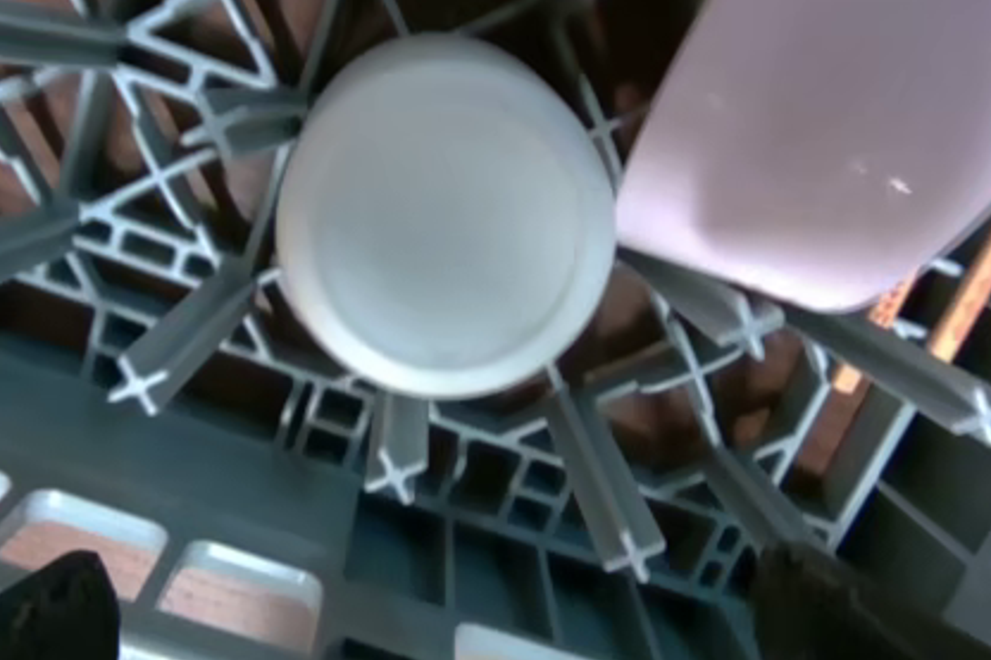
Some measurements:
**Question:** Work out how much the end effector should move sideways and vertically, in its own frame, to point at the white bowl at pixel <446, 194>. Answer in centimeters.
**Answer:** right: 0.4 / up: 3.5

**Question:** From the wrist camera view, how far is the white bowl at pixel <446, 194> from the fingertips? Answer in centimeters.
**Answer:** 6.1

